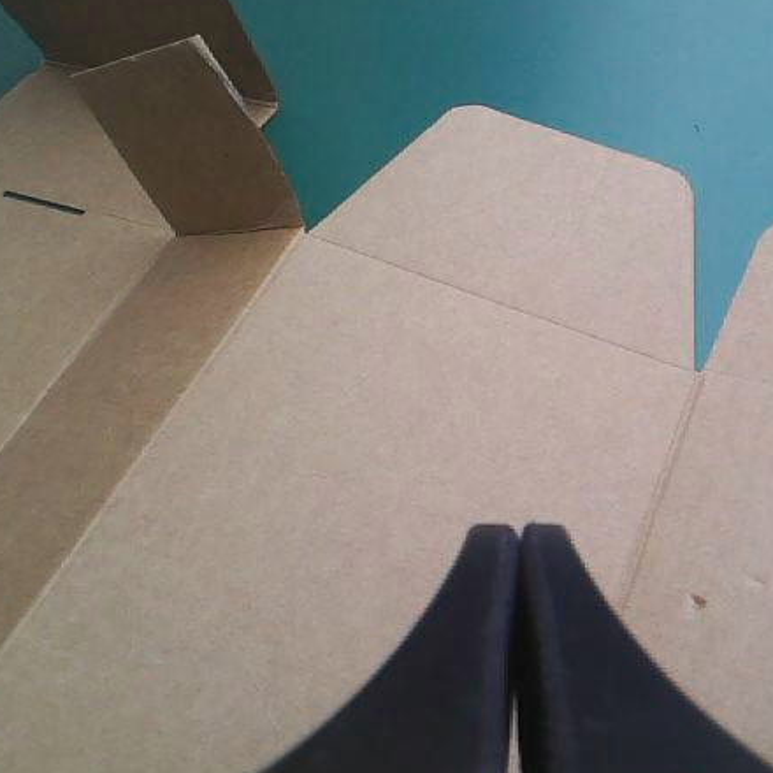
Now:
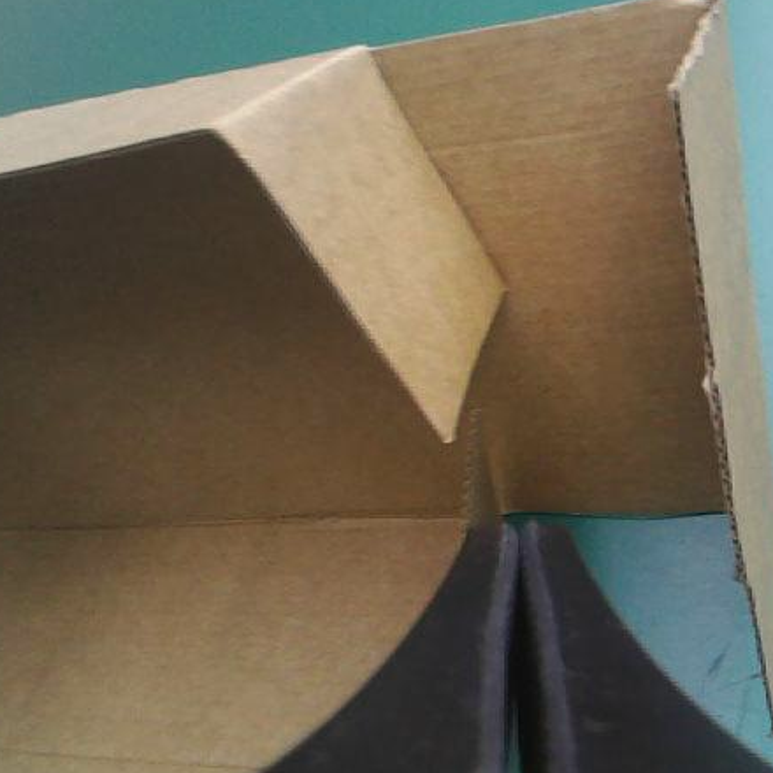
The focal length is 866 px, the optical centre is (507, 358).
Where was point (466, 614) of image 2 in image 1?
on the gripper
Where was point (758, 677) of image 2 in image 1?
hidden
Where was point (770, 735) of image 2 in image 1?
hidden
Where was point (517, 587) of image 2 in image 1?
on the gripper
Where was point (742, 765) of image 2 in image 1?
on the gripper
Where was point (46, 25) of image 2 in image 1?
out of view
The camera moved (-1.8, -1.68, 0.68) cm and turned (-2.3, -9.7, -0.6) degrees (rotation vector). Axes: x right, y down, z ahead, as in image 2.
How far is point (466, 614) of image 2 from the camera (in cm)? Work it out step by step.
In image 1: it moves with the camera, so can't triangulate
Estimated depth ≈ 9.2 cm
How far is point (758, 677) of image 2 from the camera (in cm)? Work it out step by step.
In image 1: hidden, so can't triangulate
Estimated depth ≈ 28.8 cm
